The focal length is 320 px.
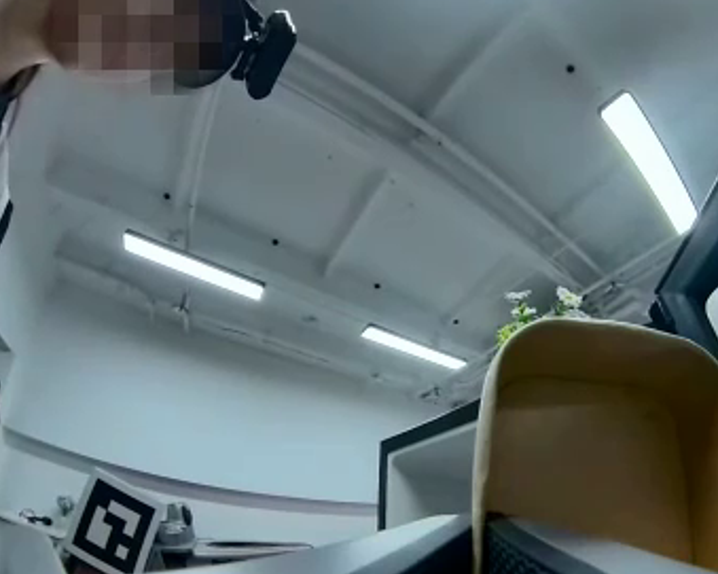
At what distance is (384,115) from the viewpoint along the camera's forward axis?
7.598 feet

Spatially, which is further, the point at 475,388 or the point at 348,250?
the point at 475,388

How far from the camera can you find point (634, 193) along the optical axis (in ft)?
7.25

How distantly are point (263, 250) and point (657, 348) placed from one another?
3.40 m

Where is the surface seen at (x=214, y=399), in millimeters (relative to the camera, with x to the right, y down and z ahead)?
(-1677, 1165, 3602)

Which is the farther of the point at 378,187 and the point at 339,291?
the point at 339,291

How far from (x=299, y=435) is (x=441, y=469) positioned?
12.155 ft

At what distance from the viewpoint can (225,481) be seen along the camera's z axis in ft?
10.25

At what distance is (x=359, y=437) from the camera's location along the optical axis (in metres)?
3.87

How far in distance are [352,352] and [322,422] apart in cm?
94.3

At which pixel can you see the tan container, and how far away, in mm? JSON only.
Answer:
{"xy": [625, 464], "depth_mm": 90}

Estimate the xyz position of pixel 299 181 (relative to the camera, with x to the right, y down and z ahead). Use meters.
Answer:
(-0.506, -0.868, 2.823)

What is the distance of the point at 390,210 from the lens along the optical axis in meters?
2.90

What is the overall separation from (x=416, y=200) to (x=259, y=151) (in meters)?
1.31

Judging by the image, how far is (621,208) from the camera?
2.35 metres

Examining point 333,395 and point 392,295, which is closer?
point 392,295

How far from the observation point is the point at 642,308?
2181 mm

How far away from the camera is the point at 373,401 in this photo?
423.1 centimetres
